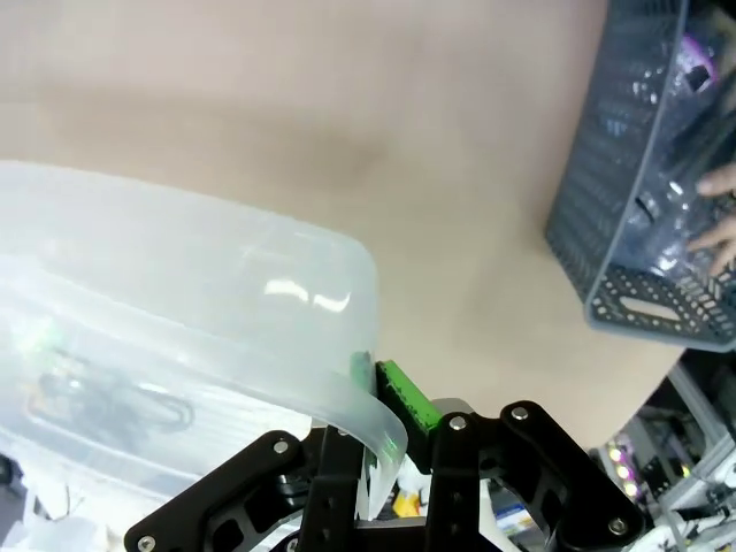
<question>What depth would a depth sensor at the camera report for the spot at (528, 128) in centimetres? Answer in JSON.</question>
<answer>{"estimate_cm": 33.0}</answer>
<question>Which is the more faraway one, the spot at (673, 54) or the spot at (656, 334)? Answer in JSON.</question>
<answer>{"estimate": "spot at (656, 334)"}</answer>
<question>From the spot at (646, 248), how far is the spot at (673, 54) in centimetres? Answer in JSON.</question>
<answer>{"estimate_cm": 24.2}</answer>
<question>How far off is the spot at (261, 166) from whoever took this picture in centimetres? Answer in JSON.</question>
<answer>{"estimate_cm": 34.9}</answer>
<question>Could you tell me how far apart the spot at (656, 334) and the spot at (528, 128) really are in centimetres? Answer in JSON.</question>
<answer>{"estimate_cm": 21.0}</answer>
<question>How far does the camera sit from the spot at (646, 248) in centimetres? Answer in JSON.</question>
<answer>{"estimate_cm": 38.2}</answer>
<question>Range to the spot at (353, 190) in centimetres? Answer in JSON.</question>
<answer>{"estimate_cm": 36.2}</answer>
